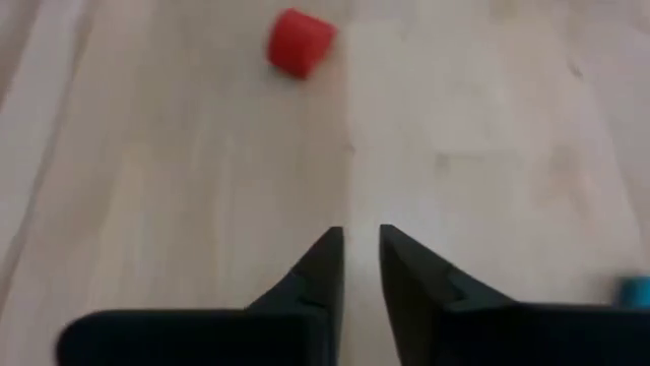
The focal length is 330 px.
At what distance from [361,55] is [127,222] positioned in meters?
0.17

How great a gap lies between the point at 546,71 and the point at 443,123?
0.07 metres

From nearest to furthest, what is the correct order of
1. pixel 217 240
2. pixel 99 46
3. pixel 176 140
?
pixel 217 240
pixel 176 140
pixel 99 46

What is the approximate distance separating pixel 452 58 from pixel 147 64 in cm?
19.8

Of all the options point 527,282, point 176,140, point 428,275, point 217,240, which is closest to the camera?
point 428,275

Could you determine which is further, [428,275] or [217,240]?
[217,240]

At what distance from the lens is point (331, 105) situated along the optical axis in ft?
0.64

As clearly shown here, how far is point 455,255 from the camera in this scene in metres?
0.16

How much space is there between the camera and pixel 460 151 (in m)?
0.18

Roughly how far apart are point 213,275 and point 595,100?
8.95 inches

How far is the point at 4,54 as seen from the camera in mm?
235

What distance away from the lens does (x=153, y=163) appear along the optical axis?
0.633 feet

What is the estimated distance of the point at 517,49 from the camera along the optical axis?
0.648 ft

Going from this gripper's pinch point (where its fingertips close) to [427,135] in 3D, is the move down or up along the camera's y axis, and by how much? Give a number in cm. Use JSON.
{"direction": "up", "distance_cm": 4.6}

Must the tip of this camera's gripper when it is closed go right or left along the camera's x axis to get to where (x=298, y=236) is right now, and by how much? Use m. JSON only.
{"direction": "left", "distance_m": 0.026}

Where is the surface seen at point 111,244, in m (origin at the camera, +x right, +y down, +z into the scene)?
(-0.118, 0.033, 0.178)

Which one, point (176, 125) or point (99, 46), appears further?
point (99, 46)

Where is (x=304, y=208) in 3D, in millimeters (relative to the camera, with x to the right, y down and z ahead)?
(-13, 13, 175)

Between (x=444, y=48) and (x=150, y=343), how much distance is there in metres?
0.21

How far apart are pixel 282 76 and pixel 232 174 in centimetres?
7.0

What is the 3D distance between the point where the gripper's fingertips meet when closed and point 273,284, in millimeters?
73

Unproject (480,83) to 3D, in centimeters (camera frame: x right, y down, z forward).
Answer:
(8.9, -5.9, 19.1)

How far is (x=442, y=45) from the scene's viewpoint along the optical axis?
0.667ft

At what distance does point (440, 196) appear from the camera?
0.559 ft

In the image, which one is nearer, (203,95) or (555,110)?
(555,110)

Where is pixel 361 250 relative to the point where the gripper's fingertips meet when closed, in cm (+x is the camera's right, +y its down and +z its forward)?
(0.6, 1.4, 5.5)

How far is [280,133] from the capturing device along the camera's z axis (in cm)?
19.2
